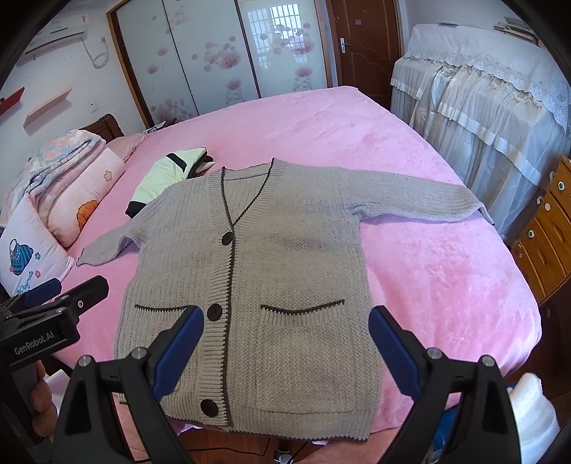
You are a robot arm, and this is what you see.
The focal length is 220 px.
<question>What's the depth to the surface at x=133, y=117 (m)?</question>
<answer>1.64</answer>
<question>What's the depth to the surface at x=120, y=126 (m)?</question>
<answer>1.47</answer>
<question>What's the depth to the surface at x=234, y=221 (m)?</question>
<answer>0.47</answer>
<question>What's the depth to the surface at x=164, y=121 (m)?</question>
<answer>1.79</answer>
